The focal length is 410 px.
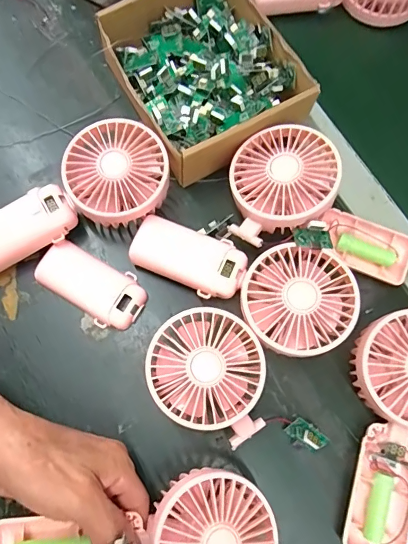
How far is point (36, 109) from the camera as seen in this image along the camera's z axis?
1.295 ft

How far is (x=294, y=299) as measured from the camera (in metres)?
0.321

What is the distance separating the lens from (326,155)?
0.343 metres

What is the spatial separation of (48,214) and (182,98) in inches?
6.24

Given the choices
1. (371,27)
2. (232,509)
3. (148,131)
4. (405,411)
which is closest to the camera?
(232,509)

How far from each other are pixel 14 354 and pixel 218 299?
0.181 meters

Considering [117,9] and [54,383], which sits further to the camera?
[117,9]

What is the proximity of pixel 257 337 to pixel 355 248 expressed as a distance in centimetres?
12.6

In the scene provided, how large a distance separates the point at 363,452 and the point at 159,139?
30.0cm

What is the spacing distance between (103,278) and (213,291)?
0.095 metres

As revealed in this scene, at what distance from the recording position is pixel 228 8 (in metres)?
0.412

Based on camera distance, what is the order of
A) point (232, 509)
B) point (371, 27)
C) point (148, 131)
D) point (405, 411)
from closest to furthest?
1. point (232, 509)
2. point (405, 411)
3. point (148, 131)
4. point (371, 27)

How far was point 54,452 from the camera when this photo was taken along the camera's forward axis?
24.0cm

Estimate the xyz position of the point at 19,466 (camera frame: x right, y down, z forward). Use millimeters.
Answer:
(-107, 113, 228)

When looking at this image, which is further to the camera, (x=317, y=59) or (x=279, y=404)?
(x=317, y=59)

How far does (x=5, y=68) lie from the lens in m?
0.406

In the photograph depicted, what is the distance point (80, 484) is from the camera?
0.235 meters

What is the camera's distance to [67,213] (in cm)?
34.2

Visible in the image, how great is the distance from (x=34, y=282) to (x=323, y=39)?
40.8cm

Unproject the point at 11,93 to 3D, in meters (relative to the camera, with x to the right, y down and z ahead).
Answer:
(-0.189, -0.175, 0.400)

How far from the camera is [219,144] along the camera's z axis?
13.63 inches

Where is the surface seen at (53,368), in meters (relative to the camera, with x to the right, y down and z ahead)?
(-0.128, 0.082, 0.341)

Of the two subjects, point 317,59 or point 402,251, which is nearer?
point 402,251
